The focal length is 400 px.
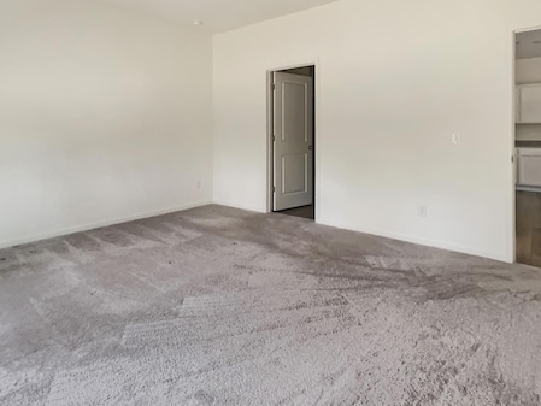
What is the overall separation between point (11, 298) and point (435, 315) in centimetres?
302

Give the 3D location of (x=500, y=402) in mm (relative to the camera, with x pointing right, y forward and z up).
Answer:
(1004, 1710, -873)

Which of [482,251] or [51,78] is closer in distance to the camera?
[482,251]

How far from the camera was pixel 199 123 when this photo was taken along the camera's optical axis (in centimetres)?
636

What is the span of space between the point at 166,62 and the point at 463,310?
16.4ft

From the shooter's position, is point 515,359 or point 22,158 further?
point 22,158

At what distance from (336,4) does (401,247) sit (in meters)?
2.91

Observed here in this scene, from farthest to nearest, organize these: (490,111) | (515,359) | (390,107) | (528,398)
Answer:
1. (390,107)
2. (490,111)
3. (515,359)
4. (528,398)

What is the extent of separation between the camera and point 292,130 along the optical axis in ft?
20.7

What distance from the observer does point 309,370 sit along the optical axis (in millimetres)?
1999

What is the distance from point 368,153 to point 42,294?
3.49 meters

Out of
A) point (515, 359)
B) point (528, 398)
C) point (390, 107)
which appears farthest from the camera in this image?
point (390, 107)

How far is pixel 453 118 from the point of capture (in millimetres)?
3929

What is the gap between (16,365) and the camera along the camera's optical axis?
2118 mm

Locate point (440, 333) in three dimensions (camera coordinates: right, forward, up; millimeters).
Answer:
(1003, 2336, -769)

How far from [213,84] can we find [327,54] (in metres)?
2.24

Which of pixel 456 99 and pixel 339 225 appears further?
pixel 339 225

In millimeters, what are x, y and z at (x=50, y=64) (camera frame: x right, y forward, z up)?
(-2427, 4573, 1522)

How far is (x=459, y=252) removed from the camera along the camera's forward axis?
3918 mm

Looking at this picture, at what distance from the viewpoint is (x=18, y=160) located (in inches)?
174

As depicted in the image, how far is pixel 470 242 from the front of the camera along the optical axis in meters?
3.88

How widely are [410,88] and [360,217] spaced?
5.01 feet

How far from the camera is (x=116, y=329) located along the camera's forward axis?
249 cm
